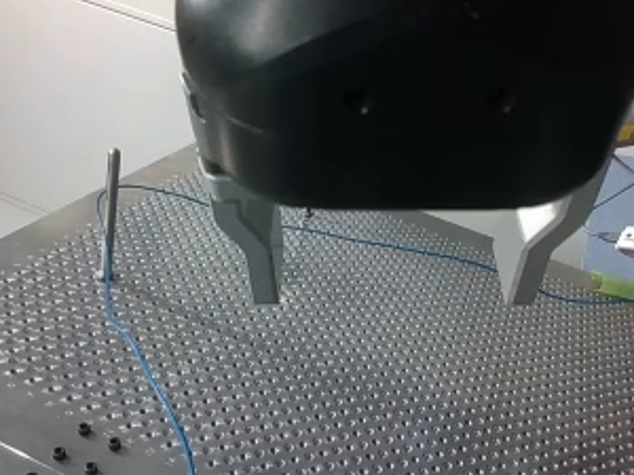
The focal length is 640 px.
camera range gap the spot at pixel x=142, y=203 over the upright post at x=110, y=210 ... 8 inches
nearest pick (the spot at pixel x=180, y=461, the perforated table at x=398, y=408) ... the spot at pixel x=180, y=461
camera-to-spot at pixel x=49, y=119 distance ... 74 inches
camera-to-spot at pixel x=43, y=387 distance ... 23 inches
measured depth of the spot at pixel x=180, y=87 ... 66 inches
estimated 3D distance, the perforated table at x=398, y=408 to the upright post at x=110, y=210 ... 14 inches
lens-to-spot at pixel x=66, y=395 distance ... 23 inches
